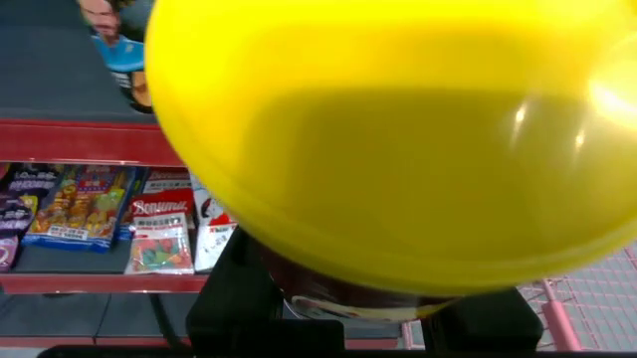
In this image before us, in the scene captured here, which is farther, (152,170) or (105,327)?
(105,327)

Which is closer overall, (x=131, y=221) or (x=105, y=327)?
(x=131, y=221)

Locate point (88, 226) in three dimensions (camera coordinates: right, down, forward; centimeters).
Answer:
(-45.3, 8.7, 64.3)

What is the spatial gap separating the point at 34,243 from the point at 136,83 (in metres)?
0.574

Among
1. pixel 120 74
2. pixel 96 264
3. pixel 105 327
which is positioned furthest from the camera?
pixel 105 327

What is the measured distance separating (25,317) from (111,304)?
0.224m

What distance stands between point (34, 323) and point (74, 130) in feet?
3.153

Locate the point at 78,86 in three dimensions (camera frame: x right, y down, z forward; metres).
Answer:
(-0.232, -0.093, 0.316)

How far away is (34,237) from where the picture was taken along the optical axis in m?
0.631

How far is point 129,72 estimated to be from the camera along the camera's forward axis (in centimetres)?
26.2

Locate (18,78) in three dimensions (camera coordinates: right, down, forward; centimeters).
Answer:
(-29.1, -10.1, 31.8)

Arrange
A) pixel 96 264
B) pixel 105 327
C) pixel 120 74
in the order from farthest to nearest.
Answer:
pixel 105 327 > pixel 96 264 > pixel 120 74

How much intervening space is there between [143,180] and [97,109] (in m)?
0.470

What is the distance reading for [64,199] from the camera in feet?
2.190

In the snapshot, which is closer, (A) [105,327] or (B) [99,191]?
(B) [99,191]

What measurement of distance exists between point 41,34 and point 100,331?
86.2 cm

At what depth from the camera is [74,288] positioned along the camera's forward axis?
2.094 ft

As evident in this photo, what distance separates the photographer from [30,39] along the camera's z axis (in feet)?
1.177

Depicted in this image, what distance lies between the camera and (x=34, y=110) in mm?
291

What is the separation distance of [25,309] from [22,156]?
3.063ft

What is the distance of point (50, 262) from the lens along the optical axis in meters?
0.628

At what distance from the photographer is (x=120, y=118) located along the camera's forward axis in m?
0.294

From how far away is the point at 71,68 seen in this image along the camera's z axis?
33.2 centimetres
